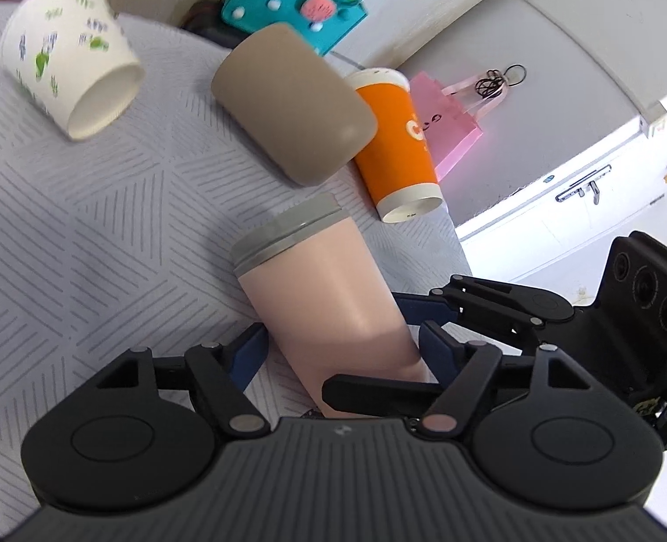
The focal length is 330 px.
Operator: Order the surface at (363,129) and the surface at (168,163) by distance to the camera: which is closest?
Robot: The surface at (168,163)
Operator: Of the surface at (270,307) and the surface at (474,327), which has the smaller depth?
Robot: The surface at (270,307)
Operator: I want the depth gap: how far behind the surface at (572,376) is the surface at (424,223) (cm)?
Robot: Approximately 28.7 cm
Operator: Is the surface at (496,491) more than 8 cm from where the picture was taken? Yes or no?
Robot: No
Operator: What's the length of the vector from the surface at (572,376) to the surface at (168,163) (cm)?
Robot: Approximately 21.0 cm
